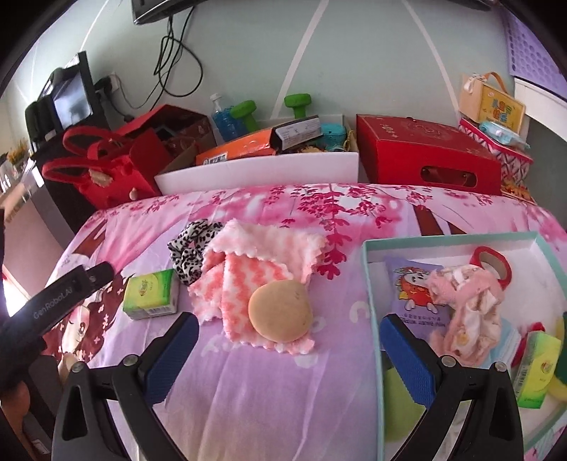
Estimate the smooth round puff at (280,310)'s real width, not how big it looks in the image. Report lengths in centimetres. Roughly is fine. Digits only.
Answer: 5
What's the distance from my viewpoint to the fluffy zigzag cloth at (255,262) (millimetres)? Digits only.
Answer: 196
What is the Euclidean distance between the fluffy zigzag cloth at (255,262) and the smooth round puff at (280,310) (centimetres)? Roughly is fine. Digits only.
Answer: 5
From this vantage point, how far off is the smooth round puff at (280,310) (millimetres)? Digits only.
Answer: 162
